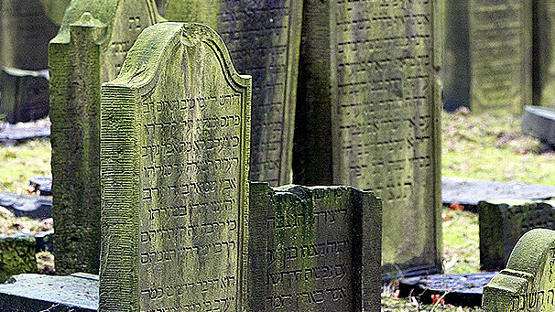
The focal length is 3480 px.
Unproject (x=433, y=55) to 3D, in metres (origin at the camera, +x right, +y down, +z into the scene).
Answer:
(0.93, -0.60, 20.77)

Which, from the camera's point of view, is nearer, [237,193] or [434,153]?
[237,193]

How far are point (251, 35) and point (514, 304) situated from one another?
258 inches

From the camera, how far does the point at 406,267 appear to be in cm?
2064

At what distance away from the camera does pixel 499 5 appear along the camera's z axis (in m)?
31.6

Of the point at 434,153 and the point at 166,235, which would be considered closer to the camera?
the point at 166,235

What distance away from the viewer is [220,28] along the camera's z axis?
18762 millimetres

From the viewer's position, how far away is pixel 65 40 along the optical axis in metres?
18.1

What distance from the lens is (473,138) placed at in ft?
97.1

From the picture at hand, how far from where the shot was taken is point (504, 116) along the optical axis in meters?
32.0

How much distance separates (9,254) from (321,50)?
2436 mm

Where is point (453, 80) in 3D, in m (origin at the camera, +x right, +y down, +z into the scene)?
(1.62, -0.69, 32.06)

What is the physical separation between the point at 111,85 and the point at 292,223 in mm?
2164

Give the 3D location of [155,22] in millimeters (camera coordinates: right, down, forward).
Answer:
(-663, -725, 18881)

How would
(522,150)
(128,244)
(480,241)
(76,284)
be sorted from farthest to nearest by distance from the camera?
(522,150)
(480,241)
(76,284)
(128,244)

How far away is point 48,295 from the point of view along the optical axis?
54.5 ft

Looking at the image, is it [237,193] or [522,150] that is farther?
[522,150]

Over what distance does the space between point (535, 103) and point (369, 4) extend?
13.4 m

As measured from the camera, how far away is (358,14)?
65.1 feet

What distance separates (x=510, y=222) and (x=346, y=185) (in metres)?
1.13

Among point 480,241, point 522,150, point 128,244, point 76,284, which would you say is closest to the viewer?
point 128,244

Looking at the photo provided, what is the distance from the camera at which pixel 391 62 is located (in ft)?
66.4

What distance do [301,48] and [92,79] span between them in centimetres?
210
